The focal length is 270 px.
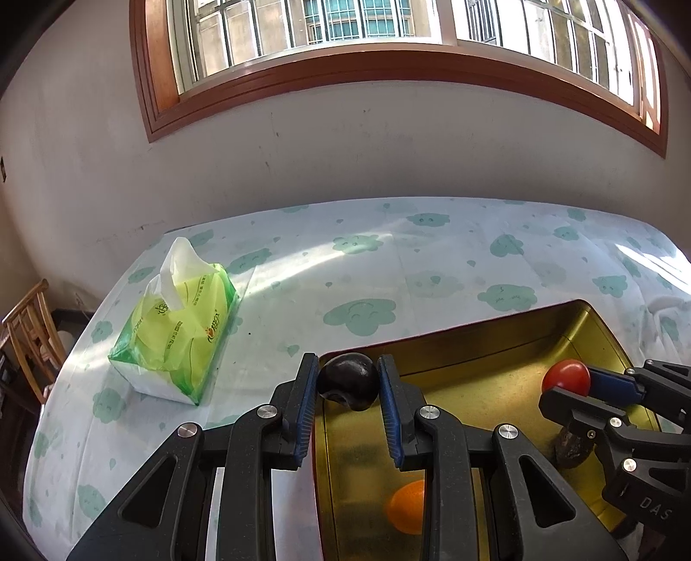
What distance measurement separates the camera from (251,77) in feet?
1.27

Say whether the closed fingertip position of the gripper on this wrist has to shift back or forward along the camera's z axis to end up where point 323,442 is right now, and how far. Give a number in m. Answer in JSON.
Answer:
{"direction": "forward", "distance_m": 0.032}

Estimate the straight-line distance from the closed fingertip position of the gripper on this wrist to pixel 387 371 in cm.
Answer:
3.0

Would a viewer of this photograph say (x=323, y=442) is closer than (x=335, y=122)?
Yes

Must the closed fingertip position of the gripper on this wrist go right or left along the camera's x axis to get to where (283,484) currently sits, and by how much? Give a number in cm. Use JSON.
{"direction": "left", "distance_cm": 4.3}

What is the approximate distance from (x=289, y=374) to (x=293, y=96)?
51.8 centimetres

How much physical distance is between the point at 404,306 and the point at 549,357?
0.15 metres

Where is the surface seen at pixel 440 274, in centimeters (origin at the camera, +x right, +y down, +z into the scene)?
(10.4, -2.0, 28.2)

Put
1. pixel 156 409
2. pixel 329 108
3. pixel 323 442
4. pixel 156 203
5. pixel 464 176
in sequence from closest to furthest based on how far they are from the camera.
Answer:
1. pixel 323 442
2. pixel 156 409
3. pixel 329 108
4. pixel 464 176
5. pixel 156 203

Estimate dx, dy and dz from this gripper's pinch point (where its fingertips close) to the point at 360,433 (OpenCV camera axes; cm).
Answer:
(1.0, 6.3, 3.5)

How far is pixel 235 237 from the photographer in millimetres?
399

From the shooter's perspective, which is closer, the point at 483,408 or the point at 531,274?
the point at 483,408

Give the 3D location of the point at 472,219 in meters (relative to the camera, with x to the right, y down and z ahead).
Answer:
(0.194, -0.113, 0.368)

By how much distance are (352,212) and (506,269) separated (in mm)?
247

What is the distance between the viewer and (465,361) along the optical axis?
0.648ft

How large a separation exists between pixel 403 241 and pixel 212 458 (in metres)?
0.32

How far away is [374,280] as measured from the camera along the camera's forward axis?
0.29 m

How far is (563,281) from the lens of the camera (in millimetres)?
248

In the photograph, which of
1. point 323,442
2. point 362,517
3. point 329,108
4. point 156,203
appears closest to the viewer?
point 362,517

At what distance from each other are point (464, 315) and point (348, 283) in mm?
126

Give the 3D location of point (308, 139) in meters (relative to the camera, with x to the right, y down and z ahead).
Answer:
(-0.081, -0.322, 0.489)

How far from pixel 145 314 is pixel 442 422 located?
0.23 metres

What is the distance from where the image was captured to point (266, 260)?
338mm

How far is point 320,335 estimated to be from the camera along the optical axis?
0.24 m

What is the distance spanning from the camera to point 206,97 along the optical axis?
410mm

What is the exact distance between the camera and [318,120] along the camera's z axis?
0.46 m

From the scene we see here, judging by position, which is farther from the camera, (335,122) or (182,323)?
(335,122)
